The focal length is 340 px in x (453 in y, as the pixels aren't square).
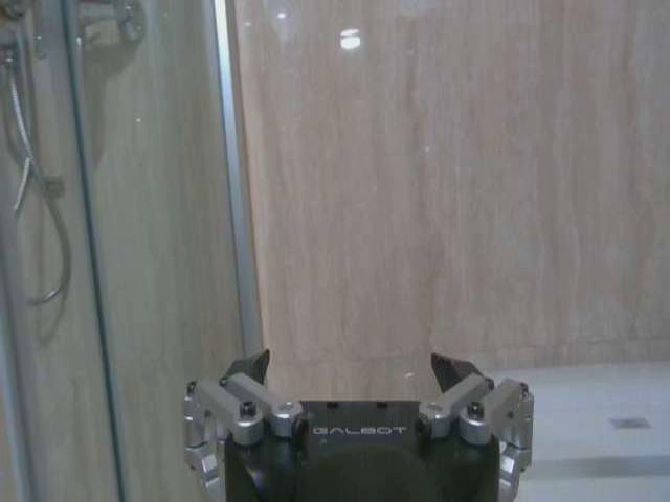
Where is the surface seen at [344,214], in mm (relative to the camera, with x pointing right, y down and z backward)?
(10, -62, -727)

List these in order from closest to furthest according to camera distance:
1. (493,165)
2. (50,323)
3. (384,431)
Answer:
(384,431), (493,165), (50,323)

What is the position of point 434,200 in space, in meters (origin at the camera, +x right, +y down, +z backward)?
(0.196, -0.083, -0.703)

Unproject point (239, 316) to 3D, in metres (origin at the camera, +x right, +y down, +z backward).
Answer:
(-0.215, 0.100, -0.725)

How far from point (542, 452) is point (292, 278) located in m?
0.51

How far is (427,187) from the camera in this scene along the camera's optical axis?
703 mm

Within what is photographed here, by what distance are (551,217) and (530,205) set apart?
45 mm

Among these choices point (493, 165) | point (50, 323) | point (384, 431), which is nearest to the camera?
point (384, 431)

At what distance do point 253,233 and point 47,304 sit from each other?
0.52 metres

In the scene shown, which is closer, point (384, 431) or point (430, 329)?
point (384, 431)

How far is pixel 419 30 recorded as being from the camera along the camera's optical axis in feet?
2.25

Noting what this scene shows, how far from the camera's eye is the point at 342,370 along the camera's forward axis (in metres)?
0.76

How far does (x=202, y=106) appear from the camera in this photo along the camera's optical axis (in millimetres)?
651

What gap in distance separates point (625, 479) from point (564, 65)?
0.55 metres

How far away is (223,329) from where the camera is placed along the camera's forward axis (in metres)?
0.66

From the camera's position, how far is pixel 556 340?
0.70 metres

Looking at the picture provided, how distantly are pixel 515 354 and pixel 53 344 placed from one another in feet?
3.44

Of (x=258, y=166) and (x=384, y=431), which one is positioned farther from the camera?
(x=258, y=166)

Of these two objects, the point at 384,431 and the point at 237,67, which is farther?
the point at 237,67

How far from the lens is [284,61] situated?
72.5 cm

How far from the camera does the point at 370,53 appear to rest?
2.293 feet

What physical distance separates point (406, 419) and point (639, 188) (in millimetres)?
779

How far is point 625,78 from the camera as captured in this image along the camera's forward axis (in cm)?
65.0
